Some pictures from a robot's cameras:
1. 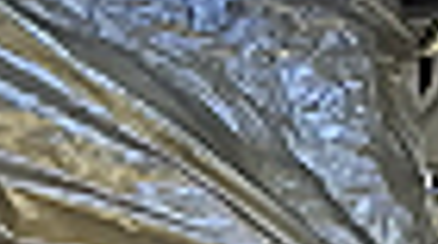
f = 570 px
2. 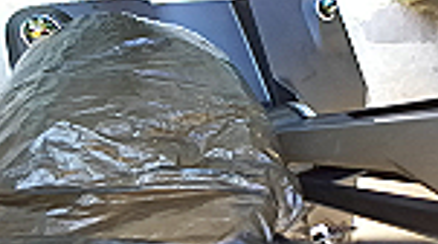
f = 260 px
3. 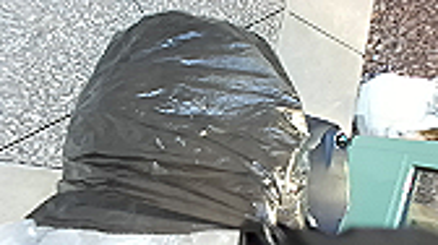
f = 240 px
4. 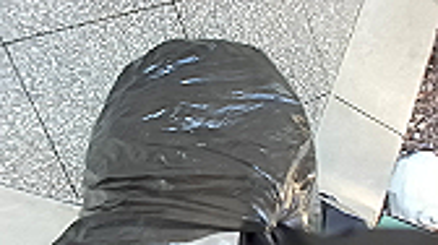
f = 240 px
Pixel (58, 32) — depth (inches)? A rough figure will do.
Depth: 31 in.

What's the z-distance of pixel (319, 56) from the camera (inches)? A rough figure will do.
44 in from the camera.

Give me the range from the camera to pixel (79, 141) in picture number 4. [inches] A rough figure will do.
That's 32 in.

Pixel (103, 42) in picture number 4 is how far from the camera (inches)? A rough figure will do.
Roughly 33 in.

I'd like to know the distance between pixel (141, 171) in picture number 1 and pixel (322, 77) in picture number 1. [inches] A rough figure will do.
Best guess: 2 in.

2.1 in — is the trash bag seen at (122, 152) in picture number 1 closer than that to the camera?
No.

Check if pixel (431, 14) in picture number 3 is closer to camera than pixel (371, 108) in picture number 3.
No.

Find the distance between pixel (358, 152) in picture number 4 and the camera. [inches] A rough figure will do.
48 in, roughly.

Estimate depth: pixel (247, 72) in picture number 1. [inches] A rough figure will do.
The depth is 6 in.

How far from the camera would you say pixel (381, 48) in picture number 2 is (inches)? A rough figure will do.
Close to 42 in.

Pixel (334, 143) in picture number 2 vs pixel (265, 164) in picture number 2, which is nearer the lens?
That would be pixel (265, 164) in picture number 2.

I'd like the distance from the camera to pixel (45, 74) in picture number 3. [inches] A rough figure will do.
It's 27 in away.

